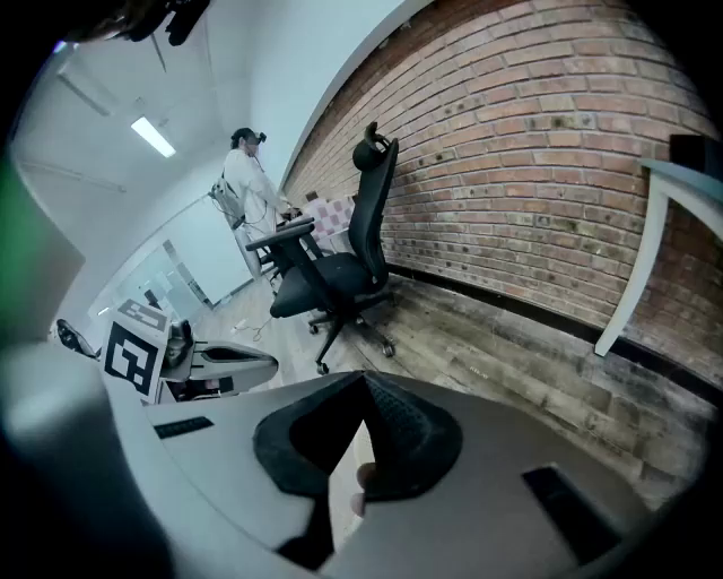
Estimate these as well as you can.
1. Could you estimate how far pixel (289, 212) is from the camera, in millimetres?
1197 mm or so.
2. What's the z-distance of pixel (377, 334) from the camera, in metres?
Around 0.898 m.
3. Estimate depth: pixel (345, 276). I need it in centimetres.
It's roughly 77.5 cm from the lens.
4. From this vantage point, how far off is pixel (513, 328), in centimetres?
It's roughly 66.2 cm from the lens.
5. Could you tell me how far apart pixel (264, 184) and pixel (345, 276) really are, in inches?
approx 37.4 in
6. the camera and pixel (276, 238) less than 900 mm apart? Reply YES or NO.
YES
